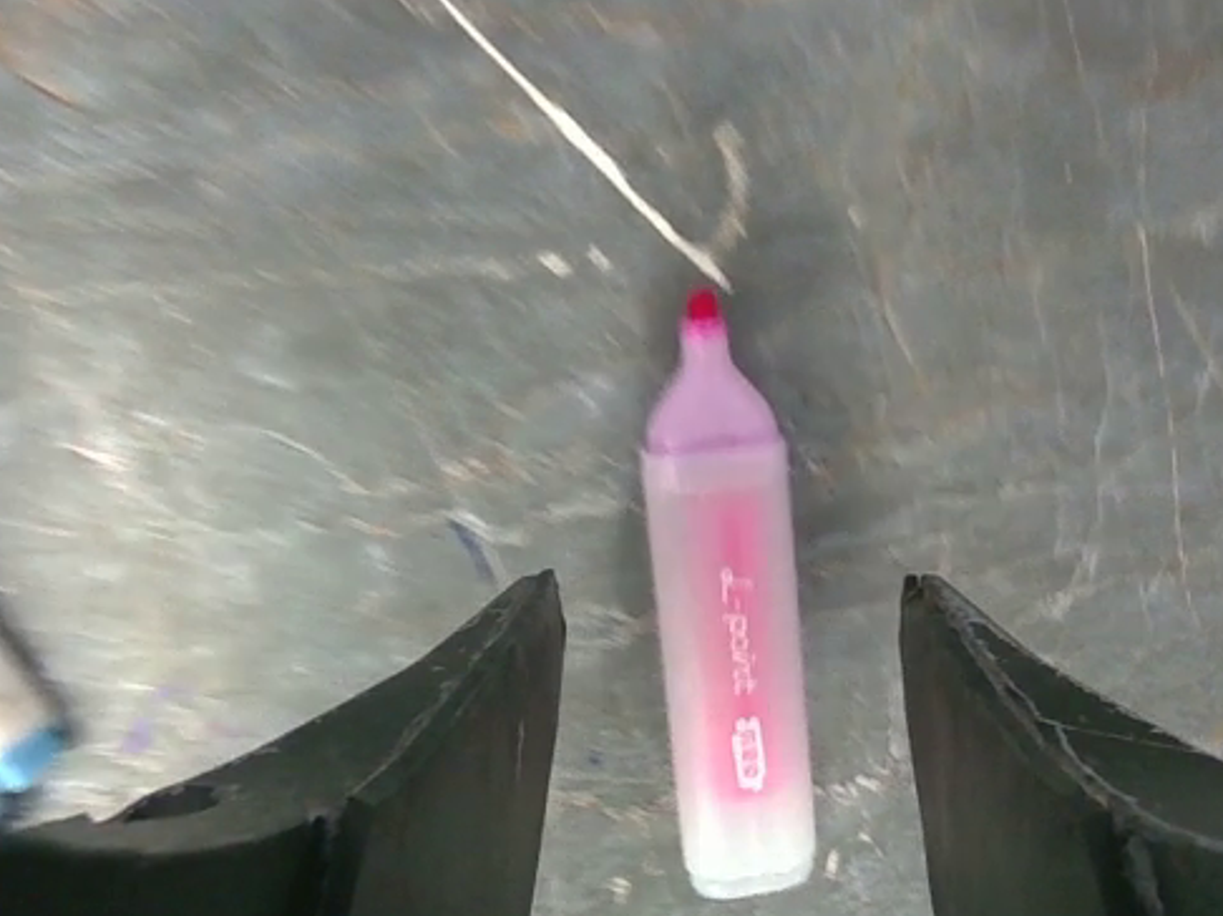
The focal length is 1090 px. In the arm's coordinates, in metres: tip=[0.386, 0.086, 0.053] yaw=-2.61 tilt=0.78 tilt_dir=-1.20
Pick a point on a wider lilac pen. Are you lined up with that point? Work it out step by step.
Wider lilac pen: at (728, 703)
Going straight down, the gripper lands at: (711, 566)
Error right in the picture ≈ 0.003 m
Error up in the picture ≈ -0.024 m
Picture right, in the arm's axes = (cos(yaw), sin(yaw)) = (cos(-2.61), sin(-2.61)) = (-0.862, -0.507)
Picture up, in the arm's axes = (-sin(yaw), cos(yaw)) = (0.507, -0.862)
Move = error right * picture right + error up * picture up = 0.003 * (-0.862, -0.507) + (-0.024) * (0.507, -0.862) = (-0.015, 0.019) m
Target = tip + move = (0.386, 0.086) + (-0.015, 0.019) = (0.371, 0.105) m
Distance to move = sqrt((-0.015)^2 + 0.019^2) = 0.024 m
Lined up (within 0.02 m)? 0.024 >= 0.02, so no
